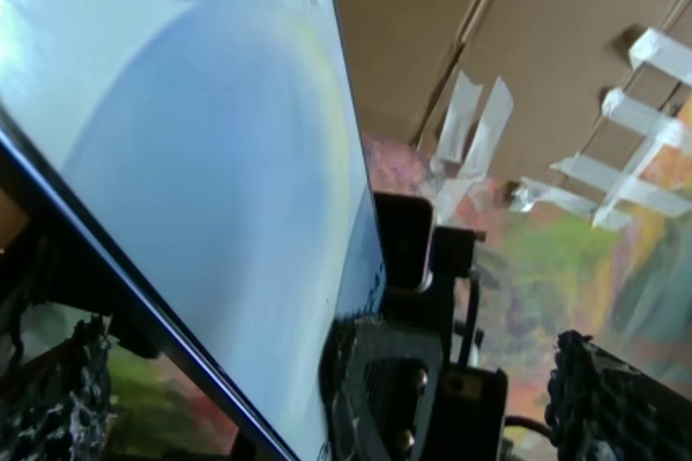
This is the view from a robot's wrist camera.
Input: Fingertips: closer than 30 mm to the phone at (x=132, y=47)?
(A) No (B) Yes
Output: A
